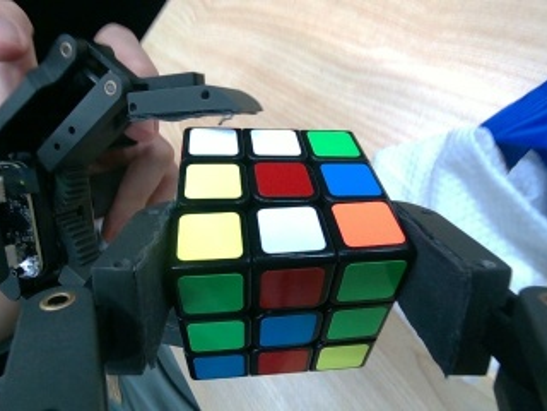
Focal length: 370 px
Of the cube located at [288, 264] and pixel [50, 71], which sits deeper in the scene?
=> pixel [50, 71]
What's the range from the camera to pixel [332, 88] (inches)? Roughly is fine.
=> 10
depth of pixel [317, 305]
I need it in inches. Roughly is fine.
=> 4
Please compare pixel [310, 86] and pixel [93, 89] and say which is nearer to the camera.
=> pixel [93, 89]
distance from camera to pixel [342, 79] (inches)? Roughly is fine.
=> 10
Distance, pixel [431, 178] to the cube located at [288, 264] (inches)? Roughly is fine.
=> 5
